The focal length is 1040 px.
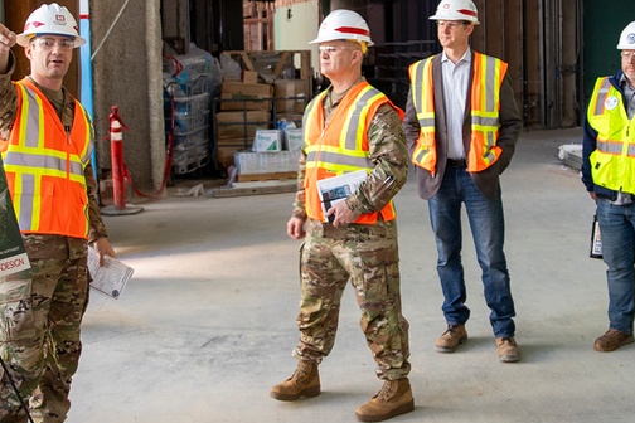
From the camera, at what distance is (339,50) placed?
4690mm

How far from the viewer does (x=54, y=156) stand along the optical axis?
400cm

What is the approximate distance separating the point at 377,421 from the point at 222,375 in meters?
1.08

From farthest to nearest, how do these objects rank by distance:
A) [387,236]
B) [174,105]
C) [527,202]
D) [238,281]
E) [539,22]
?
[539,22]
[174,105]
[527,202]
[238,281]
[387,236]

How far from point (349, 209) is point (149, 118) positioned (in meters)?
8.61

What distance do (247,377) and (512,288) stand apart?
8.36 feet

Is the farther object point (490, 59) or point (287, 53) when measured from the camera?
point (287, 53)

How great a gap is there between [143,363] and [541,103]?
604 inches

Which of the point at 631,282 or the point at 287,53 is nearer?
the point at 631,282

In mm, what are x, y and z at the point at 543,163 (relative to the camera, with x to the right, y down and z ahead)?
(3150, -676, 14533)

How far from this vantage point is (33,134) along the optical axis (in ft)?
12.9

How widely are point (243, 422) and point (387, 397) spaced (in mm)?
677

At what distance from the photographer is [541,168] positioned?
45.9 ft

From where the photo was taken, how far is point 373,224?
4.68 m

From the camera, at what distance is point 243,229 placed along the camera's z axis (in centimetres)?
999

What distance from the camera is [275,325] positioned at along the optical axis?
652cm

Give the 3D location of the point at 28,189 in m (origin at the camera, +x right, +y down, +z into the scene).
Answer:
(-1.10, -0.08, 3.94)

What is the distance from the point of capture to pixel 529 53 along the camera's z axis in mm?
19986

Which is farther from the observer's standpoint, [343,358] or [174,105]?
[174,105]

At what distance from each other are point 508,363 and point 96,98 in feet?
27.2

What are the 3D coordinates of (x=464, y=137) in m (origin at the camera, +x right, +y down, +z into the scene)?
(0.79, -0.40, 5.63)

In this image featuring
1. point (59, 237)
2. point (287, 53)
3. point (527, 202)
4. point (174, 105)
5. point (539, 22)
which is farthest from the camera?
point (539, 22)

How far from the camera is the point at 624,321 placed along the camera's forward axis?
584 centimetres
